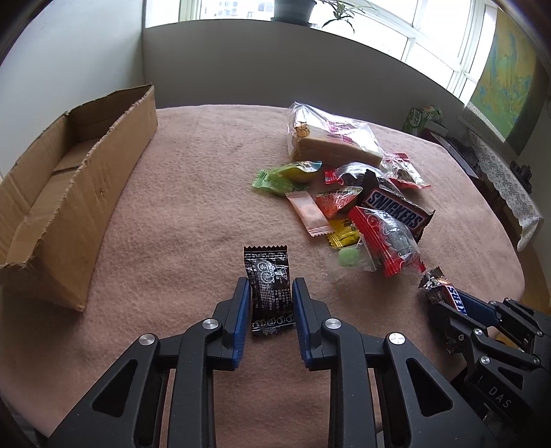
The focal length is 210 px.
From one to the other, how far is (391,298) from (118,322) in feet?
0.615

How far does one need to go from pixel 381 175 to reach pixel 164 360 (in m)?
0.212

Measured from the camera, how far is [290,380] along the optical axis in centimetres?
9.5

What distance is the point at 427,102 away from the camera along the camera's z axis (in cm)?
67.5

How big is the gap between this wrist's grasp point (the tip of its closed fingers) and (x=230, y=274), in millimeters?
26

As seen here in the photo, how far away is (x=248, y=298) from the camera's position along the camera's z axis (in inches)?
4.04

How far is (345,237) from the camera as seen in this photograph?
15.5 centimetres

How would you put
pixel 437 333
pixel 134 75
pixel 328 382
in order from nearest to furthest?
pixel 328 382
pixel 437 333
pixel 134 75

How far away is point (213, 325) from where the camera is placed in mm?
77

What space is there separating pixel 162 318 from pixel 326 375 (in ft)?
0.334

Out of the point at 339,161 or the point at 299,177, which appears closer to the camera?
the point at 299,177

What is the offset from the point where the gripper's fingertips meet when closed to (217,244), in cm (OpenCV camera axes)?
(-3.7, -2.4, 1.3)

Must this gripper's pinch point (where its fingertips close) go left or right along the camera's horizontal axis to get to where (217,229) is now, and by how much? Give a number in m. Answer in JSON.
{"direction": "left", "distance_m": 0.039}

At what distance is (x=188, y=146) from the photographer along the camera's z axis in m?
0.216

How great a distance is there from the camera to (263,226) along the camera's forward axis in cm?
15.9

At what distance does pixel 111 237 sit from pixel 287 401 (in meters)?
0.165

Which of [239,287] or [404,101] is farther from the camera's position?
[404,101]

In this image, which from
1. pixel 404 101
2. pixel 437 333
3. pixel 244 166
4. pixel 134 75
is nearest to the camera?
pixel 437 333

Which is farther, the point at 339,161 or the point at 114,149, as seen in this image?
the point at 339,161

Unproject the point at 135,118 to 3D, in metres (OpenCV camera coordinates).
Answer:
(-0.133, -0.108, 0.156)

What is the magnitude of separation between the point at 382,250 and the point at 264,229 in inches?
3.33

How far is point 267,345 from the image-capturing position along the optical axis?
10.7cm

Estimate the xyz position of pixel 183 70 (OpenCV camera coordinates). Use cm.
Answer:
(-29.9, -54.0, 52.6)

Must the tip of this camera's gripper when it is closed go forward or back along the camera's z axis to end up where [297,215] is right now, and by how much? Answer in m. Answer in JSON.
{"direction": "forward", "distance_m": 0.041}

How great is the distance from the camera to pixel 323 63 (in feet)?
1.873

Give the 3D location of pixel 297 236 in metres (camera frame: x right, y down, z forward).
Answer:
(0.019, 0.006, 0.157)
